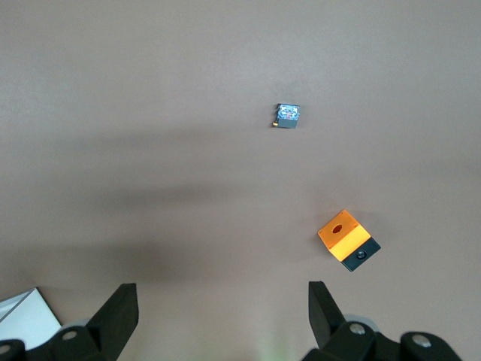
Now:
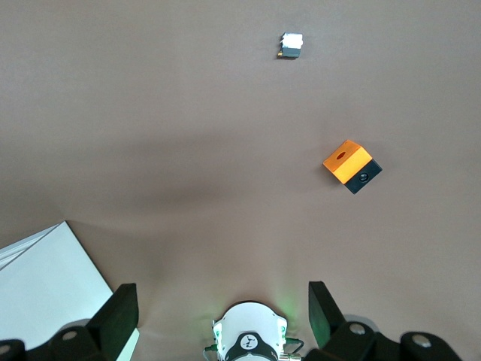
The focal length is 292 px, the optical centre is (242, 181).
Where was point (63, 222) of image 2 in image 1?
[34, 290]
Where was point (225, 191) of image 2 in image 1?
[213, 259]
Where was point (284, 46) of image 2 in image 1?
[280, 117]
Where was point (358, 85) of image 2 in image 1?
[355, 155]
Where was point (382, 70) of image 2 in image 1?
[380, 141]
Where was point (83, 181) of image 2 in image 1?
[57, 246]
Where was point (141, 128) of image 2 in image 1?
[124, 193]
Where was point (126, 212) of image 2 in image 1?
[105, 279]
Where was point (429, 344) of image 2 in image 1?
on the gripper
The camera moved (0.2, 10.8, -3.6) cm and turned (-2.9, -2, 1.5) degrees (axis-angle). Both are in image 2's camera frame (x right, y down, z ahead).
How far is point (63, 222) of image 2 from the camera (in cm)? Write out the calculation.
Same point in image 1: (34, 290)
Lens distortion: small
Corrected for the turn = (34, 290) rotated by (2.9, 2, -1.5) degrees = (55, 276)
Disparity in y = 276 - 222 = 54 px
Pixels from centre = 276 - 181 = 95 px
Depth = (focal length * move down - pixels from centre * move ahead) / disparity = (292 * 10.8 - 95 * (-3.6)) / 54 = (3153.6 - (-342)) / 54 = 3495.6 / 54 = 64.7 cm
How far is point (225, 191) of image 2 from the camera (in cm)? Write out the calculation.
Same point in image 1: (213, 259)
Lens distortion: small
Corrected for the turn = (213, 259) rotated by (2.9, 2, -1.5) degrees = (225, 244)
Disparity in y = 244 - 191 = 53 px
Pixels from centre = 244 - 181 = 63 px
Depth = (focal length * move down - pixels from centre * move ahead) / disparity = (292 * 10.8 - 63 * (-3.6)) / 53 = (3153.6 - (-226.8)) / 53 = 3380.4 / 53 = 63.8 cm
